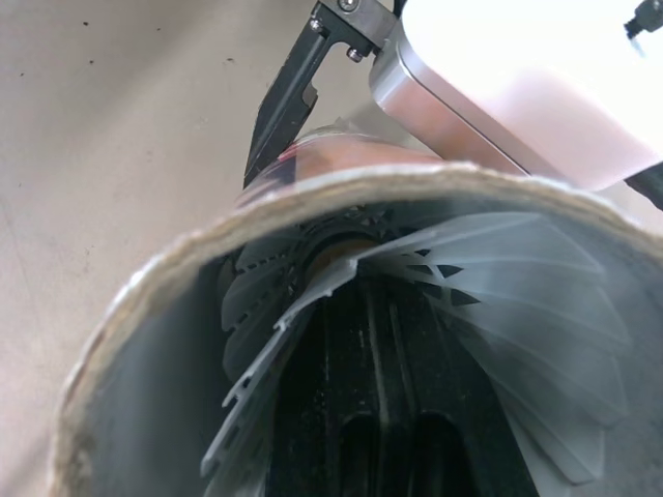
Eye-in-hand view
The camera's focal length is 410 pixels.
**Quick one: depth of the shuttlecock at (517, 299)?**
78 millimeters

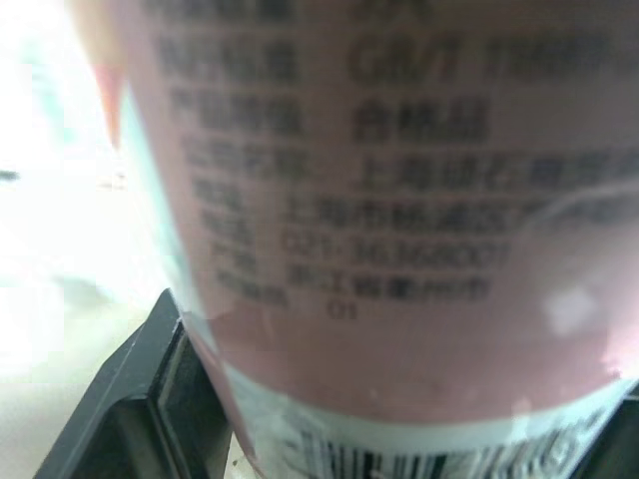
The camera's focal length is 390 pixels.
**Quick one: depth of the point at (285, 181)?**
42 millimeters

